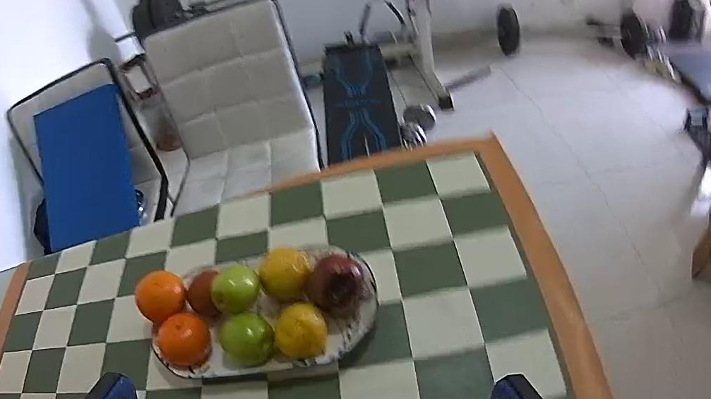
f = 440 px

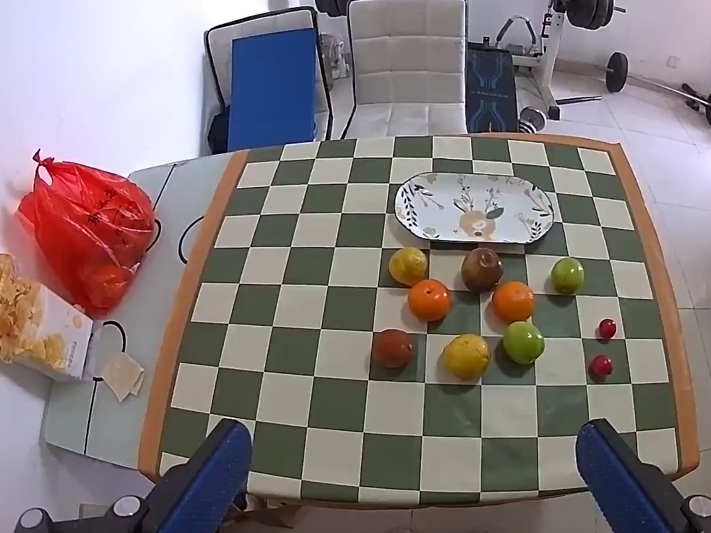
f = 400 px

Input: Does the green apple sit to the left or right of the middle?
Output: Right.
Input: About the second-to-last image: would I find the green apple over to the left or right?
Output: Left.
